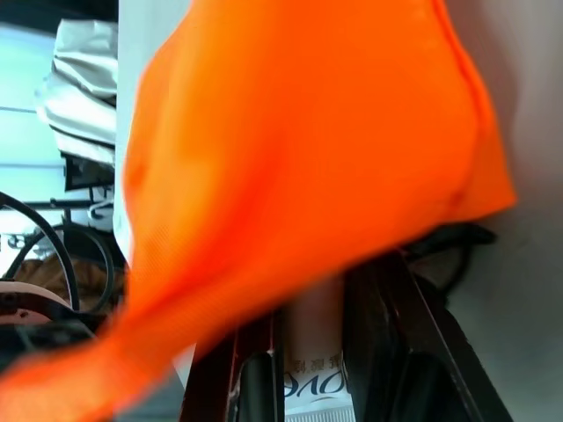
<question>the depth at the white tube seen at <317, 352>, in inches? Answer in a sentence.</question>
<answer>The distance from the camera to the white tube seen at <317, 352> is 3.1 inches.</answer>
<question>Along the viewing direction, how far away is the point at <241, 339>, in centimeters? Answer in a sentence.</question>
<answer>The point at <241, 339> appears at a camera distance of 6.0 centimeters.</answer>
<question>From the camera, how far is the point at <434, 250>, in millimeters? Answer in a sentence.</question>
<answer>From where the picture was taken, the point at <434, 250> is about 77 millimeters away.</answer>
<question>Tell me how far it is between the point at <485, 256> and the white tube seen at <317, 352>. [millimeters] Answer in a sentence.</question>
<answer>As the crow flies, the point at <485, 256> to the white tube seen at <317, 352> is 42 millimeters.</answer>
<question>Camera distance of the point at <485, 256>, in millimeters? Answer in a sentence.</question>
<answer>Looking through the camera, the point at <485, 256> is about 74 millimeters away.</answer>
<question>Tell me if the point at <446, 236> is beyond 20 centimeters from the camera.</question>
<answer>no</answer>
